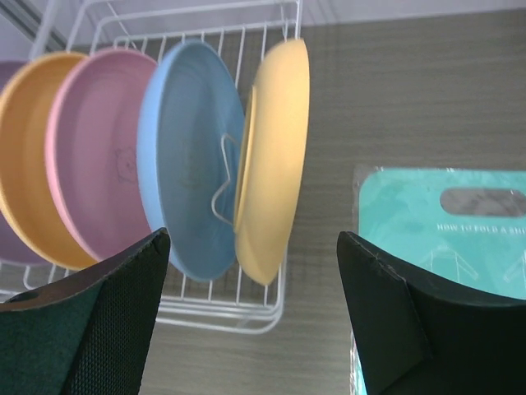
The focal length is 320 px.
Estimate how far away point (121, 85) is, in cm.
27.2
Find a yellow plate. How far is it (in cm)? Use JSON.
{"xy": [276, 123], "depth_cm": 18.6}
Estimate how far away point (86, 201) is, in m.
0.238
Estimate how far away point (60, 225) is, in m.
0.250
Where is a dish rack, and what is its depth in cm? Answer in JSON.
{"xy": [231, 304], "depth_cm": 34.7}
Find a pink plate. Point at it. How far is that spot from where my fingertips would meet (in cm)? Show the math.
Where the fingertips would meet: pixel (256, 238), depth ≈ 14.9 cm
Pink plate: pixel (94, 115), depth ≈ 25.0 cm
Forward = object depth - fingertip depth = 25.0 - 14.9 = 10.1 cm
Right of the fingertips ≈ -12.9 cm
Down from the fingertips ≈ -8.4 cm
Distance = sqrt(forward^2 + right^2 + down^2) = sqrt(10.1^2 + (-12.9)^2 + (-8.4)^2) = 18.4 cm
